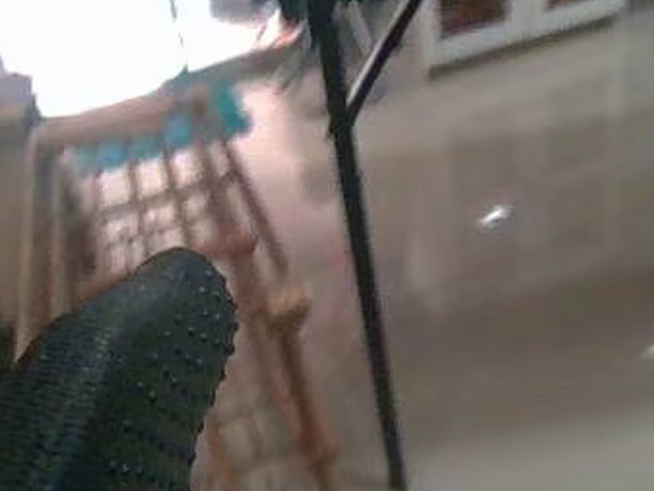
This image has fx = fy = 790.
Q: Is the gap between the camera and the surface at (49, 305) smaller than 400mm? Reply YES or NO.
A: NO
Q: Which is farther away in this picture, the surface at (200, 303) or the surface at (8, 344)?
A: The surface at (8, 344)
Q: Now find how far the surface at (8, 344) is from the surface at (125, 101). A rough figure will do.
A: 425mm
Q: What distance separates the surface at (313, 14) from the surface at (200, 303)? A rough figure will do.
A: 614mm
